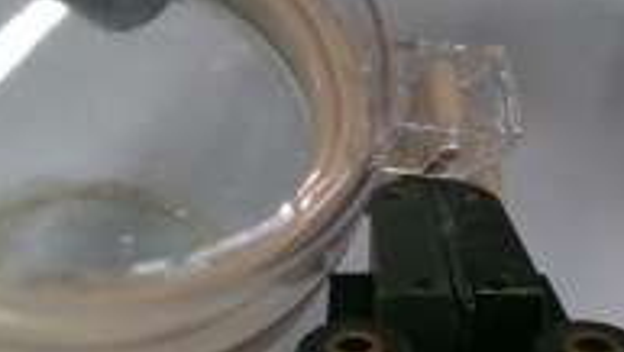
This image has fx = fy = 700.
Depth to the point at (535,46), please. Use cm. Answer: 26.4 centimeters
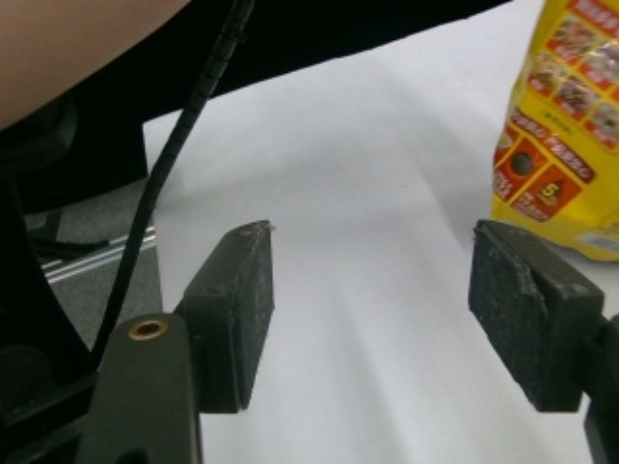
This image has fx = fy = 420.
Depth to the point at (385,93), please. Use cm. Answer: 33.5 centimeters
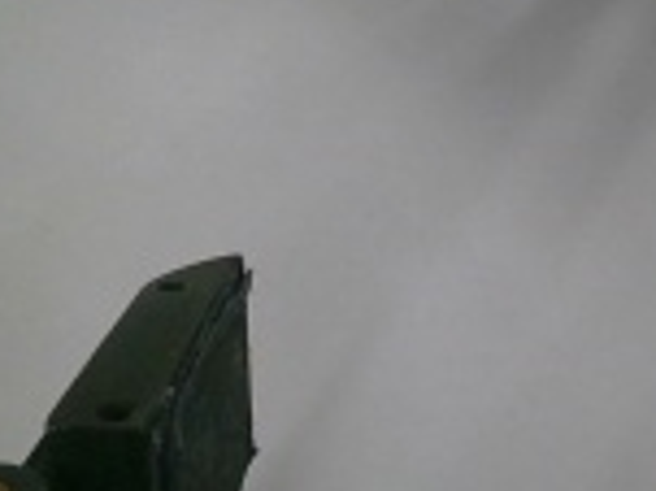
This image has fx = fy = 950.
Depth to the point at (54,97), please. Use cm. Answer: 17.8 centimeters
